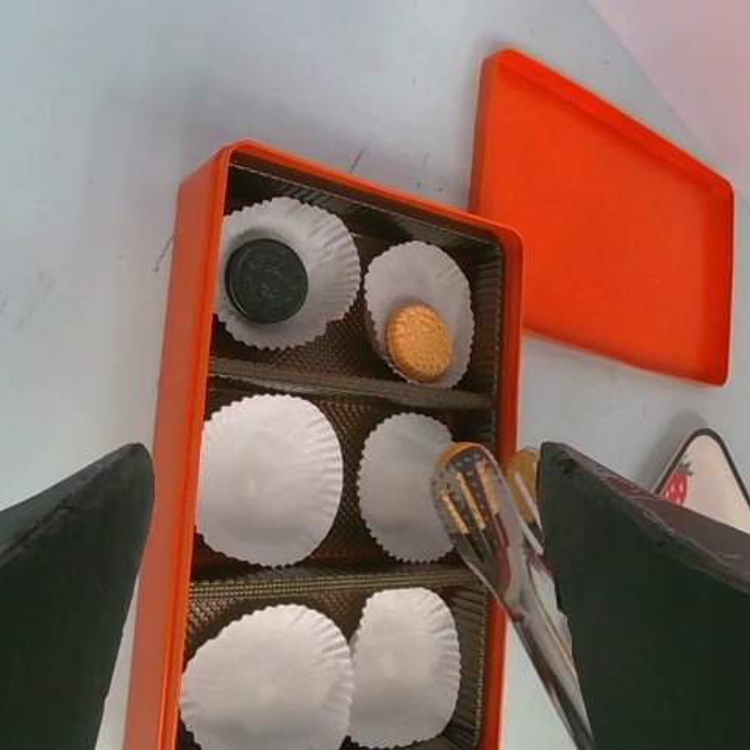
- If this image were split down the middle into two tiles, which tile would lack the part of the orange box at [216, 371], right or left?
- Right.
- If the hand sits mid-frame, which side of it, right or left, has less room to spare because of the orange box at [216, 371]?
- Left.
